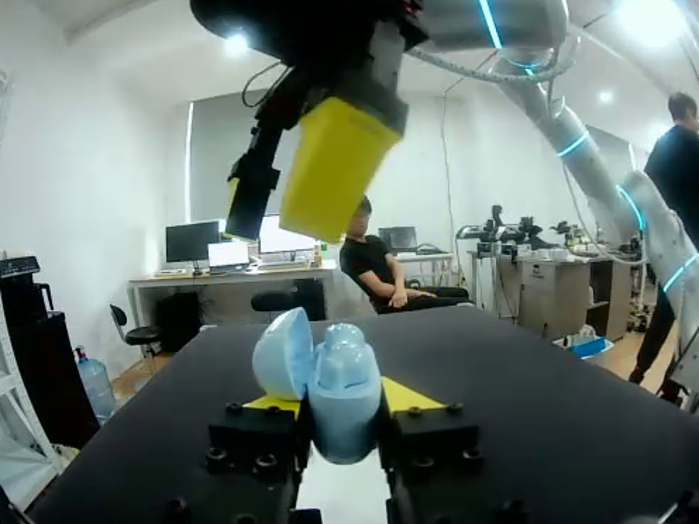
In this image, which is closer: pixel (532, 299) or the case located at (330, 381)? case located at (330, 381)
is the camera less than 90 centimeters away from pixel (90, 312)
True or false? false
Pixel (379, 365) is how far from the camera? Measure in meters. 0.430
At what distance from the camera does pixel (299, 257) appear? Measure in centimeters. 244.0
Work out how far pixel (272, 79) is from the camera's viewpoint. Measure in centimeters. 241.8
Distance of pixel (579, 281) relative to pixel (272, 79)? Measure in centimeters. 302.3
